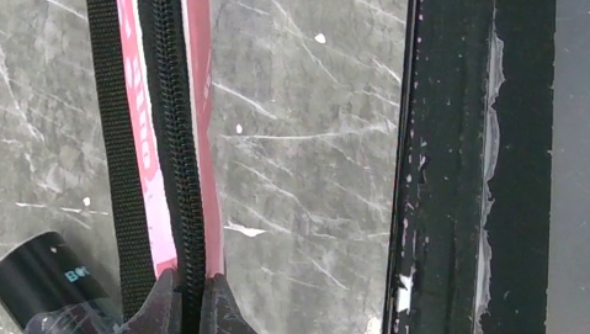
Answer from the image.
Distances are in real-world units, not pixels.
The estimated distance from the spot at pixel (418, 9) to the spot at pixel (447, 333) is 276 millimeters.
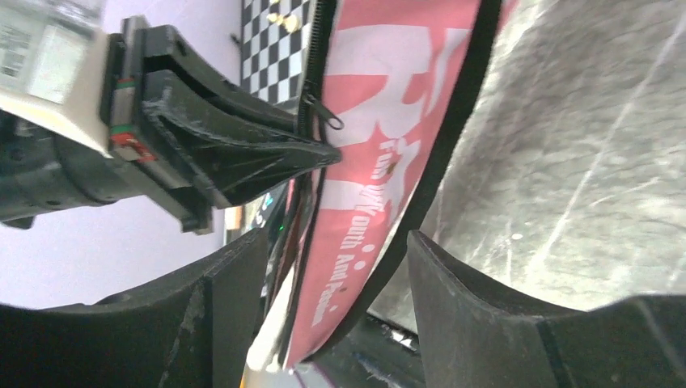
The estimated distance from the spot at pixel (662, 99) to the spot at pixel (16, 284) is 850 millimeters.
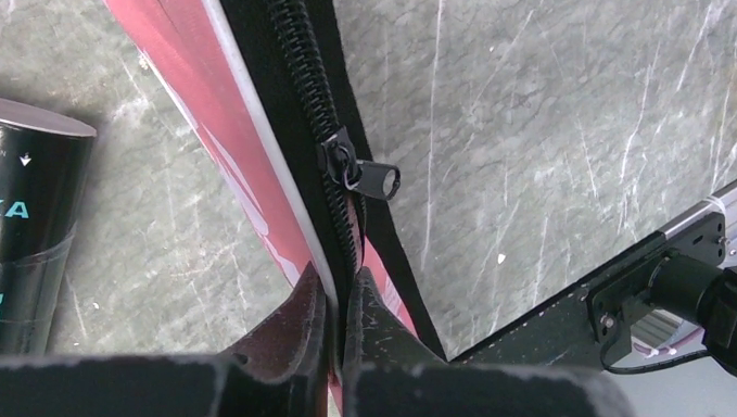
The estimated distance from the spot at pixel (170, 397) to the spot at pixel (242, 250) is 311 millimeters.
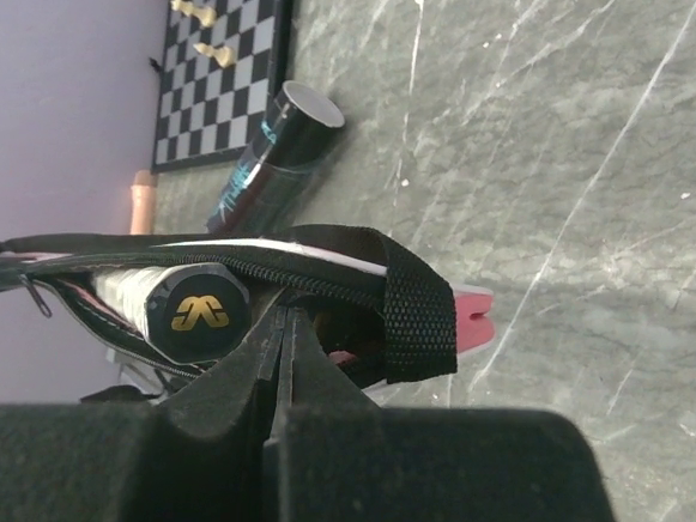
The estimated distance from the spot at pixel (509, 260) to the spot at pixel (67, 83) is 702 millimeters.
